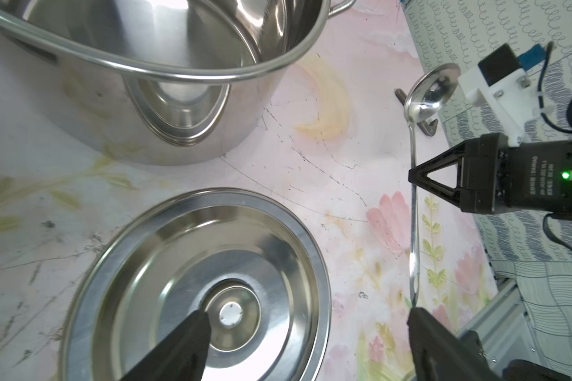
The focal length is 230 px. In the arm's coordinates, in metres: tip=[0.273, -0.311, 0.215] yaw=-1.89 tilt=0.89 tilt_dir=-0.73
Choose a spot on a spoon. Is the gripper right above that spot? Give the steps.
Spoon: pixel (430, 93)
Going straight down, the gripper lands at: (233, 293)
Offset right in the image ≈ 0.188 m
Offset up in the image ≈ 0.214 m
Image right, in the arm's axes = (cos(yaw), sin(yaw)) = (cos(-1.89), sin(-1.89)) = (-0.314, -0.949)
Image up, in the arm's axes = (-sin(yaw), cos(yaw)) = (0.949, -0.314)
Move = offset right × image right + offset up × image up = 0.188 × (-0.314, -0.949) + 0.214 × (0.949, -0.314) = (0.144, -0.246) m
Target = tip + move = (0.273, -0.311) + (0.144, -0.246) = (0.417, -0.557) m
Distance to move = √(0.144² + (-0.246)²) = 0.285 m
Lined up (within 0.02 m)? 0.285 ≥ 0.02, so no
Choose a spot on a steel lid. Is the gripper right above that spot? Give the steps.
Steel lid: pixel (218, 250)
Going straight down, the gripper lands at: (233, 293)
Offset right in the image ≈ -0.019 m
Offset up in the image ≈ 0.041 m
Image right, in the arm's axes = (cos(yaw), sin(yaw)) = (cos(-1.89), sin(-1.89)) = (-0.314, -0.949)
Image up, in the arm's axes = (-sin(yaw), cos(yaw)) = (0.949, -0.314)
Move = offset right × image right + offset up × image up = -0.019 × (-0.314, -0.949) + 0.041 × (0.949, -0.314) = (0.045, 0.005) m
Target = tip + move = (0.273, -0.311) + (0.045, 0.005) = (0.318, -0.306) m
Distance to move = √(0.045² + 0.005²) = 0.045 m
Lined up (within 0.02 m)? 0.045 ≥ 0.02, so no
